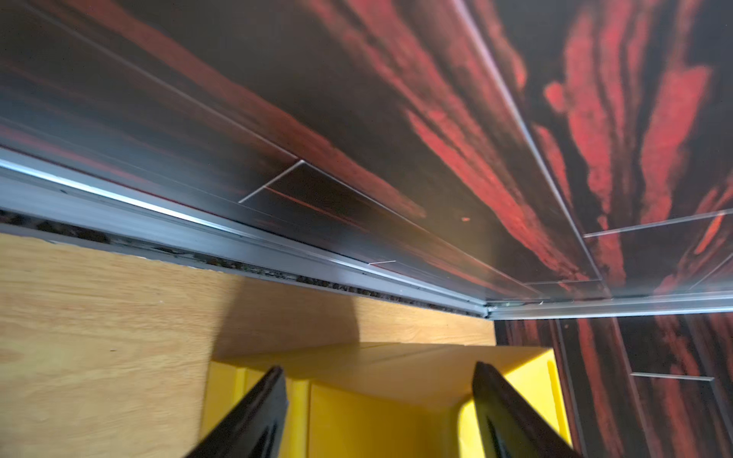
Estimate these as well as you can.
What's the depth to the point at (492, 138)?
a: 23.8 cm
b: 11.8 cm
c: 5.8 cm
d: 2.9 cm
b
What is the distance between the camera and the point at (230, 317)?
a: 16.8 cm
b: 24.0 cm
b
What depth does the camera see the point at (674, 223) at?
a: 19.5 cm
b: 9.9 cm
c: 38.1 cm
a
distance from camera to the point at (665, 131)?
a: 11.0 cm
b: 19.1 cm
a
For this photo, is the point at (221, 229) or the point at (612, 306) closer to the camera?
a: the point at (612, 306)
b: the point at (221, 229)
b
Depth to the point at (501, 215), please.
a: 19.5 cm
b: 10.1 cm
a
